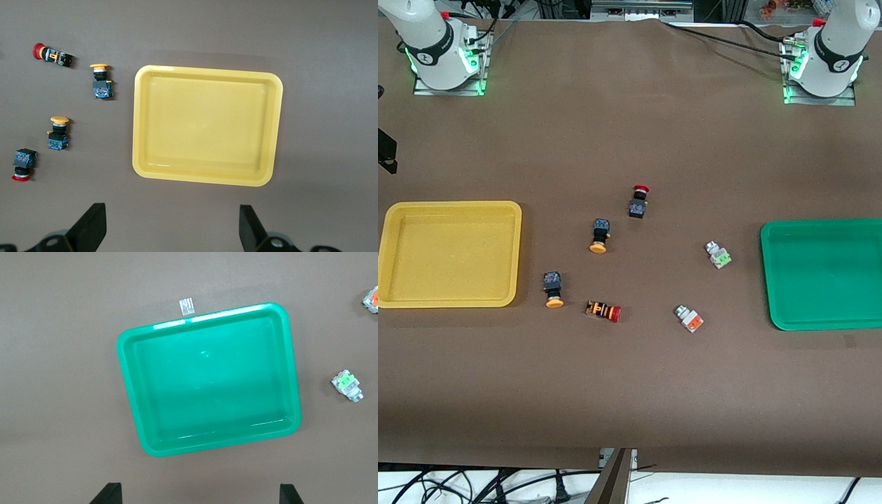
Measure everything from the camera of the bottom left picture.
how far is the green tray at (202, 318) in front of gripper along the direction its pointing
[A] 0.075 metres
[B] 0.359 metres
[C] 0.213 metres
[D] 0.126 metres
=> B
